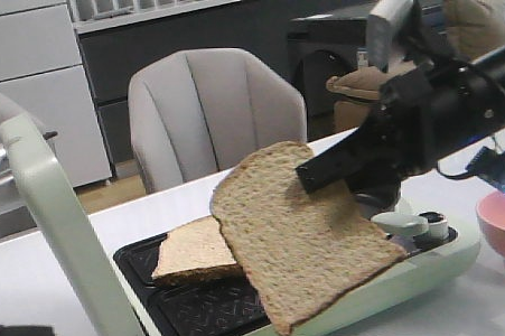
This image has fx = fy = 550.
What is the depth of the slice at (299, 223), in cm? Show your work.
Physical size ~ 9.7 cm
Opposite edges: (240, 264), (348, 191)
Size in the image = sqrt((348 - 240)**2 + (264 - 191)**2) = 130 px
Distance = focal length * physical size / size in the image = 550 * 9.7 / 130 = 41.0 cm
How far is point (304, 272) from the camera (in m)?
0.390
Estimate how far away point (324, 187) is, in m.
0.411
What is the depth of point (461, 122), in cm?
38.1
